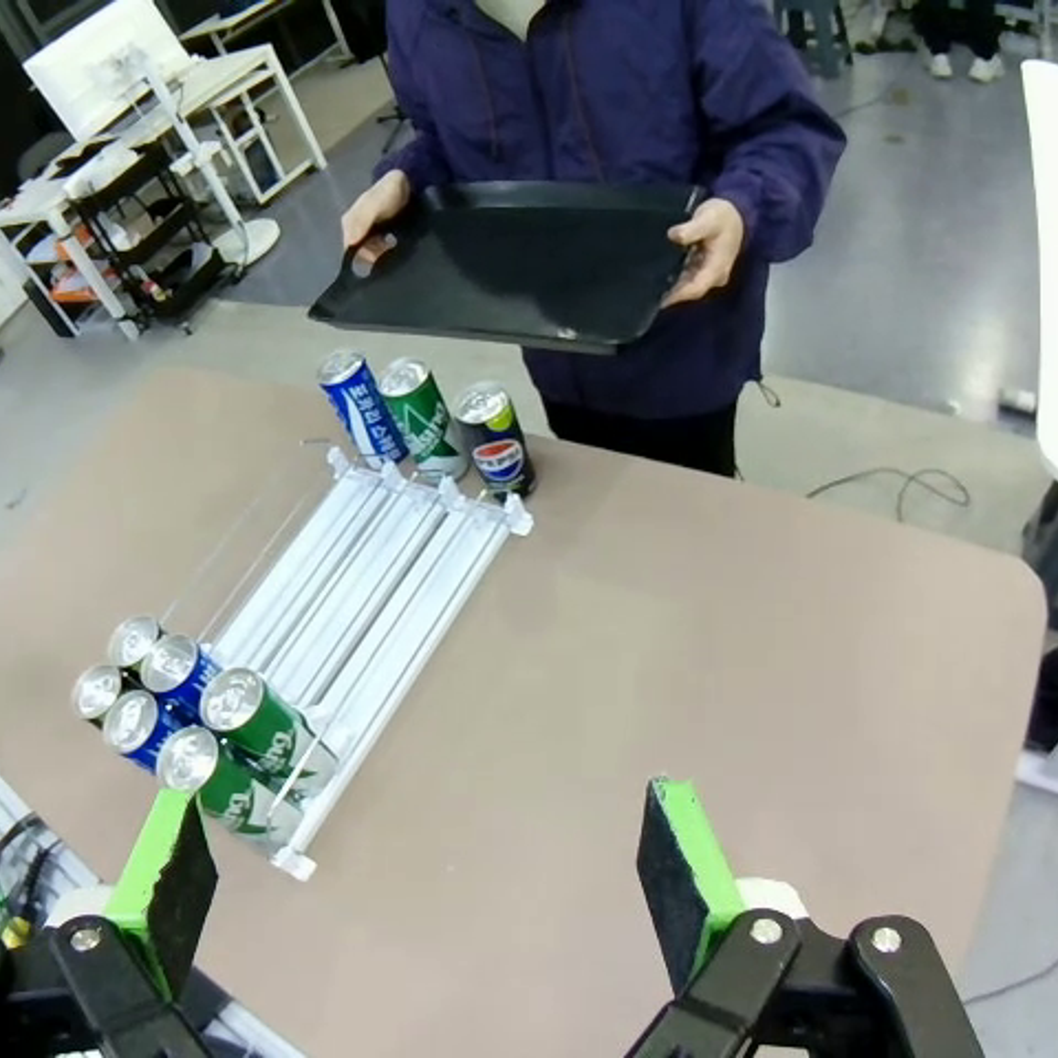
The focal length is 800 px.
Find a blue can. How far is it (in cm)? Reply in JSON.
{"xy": [344, 375], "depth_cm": 76.0}
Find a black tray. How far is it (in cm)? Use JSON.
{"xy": [552, 265], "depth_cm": 66.4}
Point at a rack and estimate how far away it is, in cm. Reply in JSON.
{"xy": [355, 589], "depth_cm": 75.7}
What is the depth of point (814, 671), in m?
0.567
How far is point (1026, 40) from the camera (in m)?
2.689
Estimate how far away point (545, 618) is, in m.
0.675
